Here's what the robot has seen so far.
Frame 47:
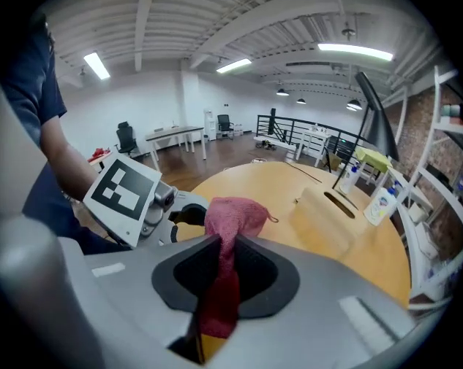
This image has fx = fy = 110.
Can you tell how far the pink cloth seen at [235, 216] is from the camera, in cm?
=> 12
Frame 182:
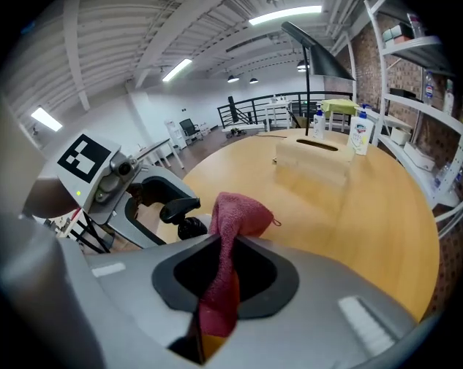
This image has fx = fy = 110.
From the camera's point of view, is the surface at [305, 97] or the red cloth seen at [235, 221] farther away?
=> surface at [305, 97]
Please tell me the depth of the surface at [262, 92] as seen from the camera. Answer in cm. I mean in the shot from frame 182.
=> 407
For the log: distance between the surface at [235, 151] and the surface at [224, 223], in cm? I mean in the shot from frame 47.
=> 305
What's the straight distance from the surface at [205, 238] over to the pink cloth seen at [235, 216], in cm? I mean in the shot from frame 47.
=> 4
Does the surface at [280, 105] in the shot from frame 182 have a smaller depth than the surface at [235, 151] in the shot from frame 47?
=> yes
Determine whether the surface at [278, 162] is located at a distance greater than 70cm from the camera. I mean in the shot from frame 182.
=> no
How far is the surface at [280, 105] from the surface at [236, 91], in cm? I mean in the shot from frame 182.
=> 401
